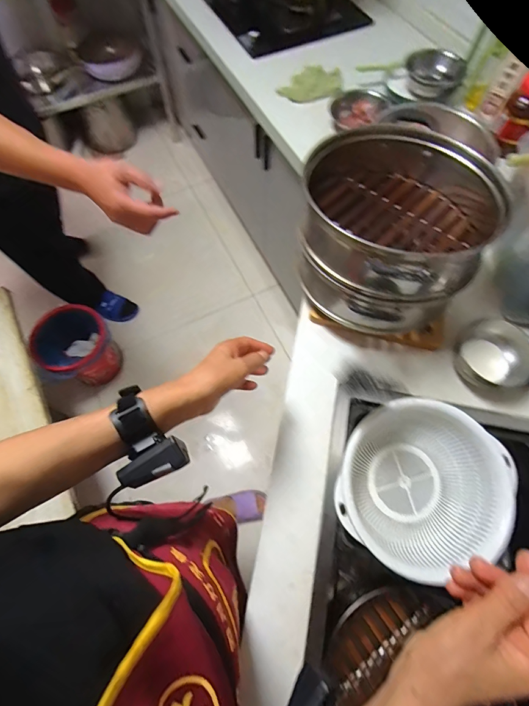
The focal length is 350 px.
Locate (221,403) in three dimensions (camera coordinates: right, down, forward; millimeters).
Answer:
(-188, 222, 1547)

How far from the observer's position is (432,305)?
60.8cm

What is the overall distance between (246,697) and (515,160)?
35.93 inches

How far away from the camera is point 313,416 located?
62.6cm

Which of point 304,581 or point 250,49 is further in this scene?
point 250,49

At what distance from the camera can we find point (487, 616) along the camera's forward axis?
26.3cm

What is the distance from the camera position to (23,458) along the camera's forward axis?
0.327 metres

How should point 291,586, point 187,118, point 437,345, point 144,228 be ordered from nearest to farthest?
1. point 291,586
2. point 144,228
3. point 437,345
4. point 187,118

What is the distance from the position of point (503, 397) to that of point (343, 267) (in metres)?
0.375

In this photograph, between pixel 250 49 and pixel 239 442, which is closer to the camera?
pixel 250 49

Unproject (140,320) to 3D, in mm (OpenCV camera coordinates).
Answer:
(-550, -141, 1565)

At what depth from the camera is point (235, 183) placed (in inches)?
68.88

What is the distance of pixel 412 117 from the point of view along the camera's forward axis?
0.644 meters

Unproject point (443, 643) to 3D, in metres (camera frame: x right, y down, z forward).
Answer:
(0.134, 0.217, 0.263)

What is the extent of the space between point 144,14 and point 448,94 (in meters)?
1.404

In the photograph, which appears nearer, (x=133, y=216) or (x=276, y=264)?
(x=133, y=216)

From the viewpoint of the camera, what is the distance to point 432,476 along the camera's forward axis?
0.640 meters

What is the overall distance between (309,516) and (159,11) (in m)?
2.024

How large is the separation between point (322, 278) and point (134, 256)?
1.441 metres

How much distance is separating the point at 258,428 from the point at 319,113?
1.144 meters

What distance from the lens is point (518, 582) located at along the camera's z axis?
27.8 centimetres

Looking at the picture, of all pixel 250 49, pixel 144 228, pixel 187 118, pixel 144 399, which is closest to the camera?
pixel 144 399

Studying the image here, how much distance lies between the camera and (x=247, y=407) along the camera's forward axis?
1568 millimetres
